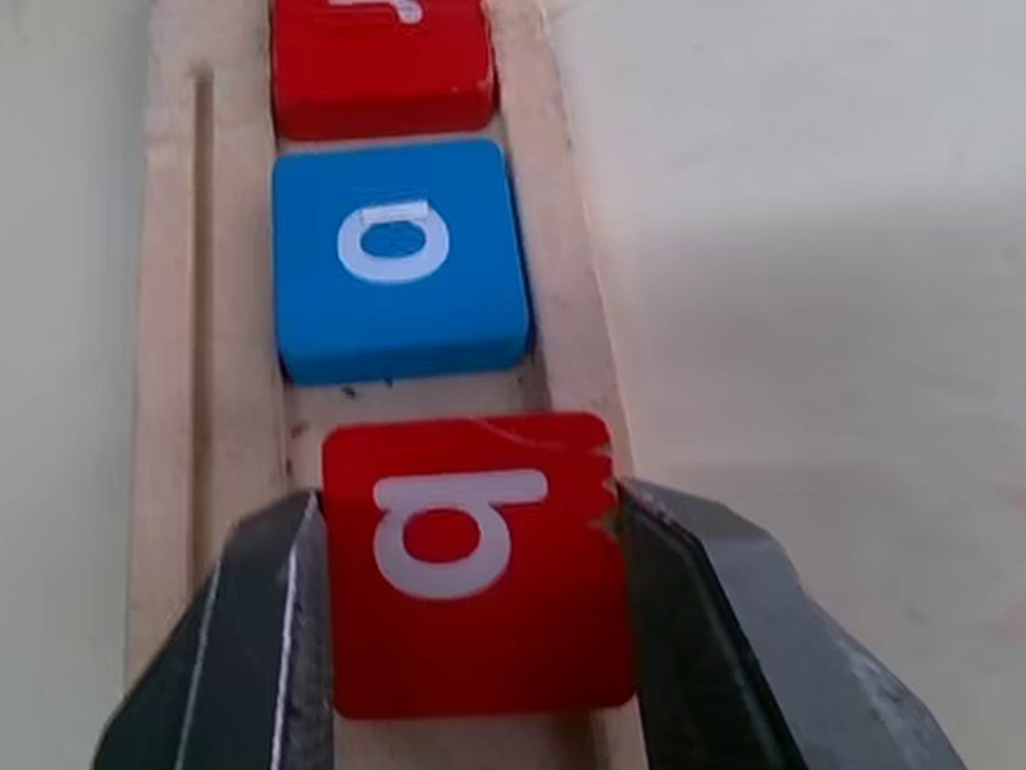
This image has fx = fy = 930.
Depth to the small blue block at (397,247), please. 4.6 in.
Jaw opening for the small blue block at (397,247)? 1.2 in.
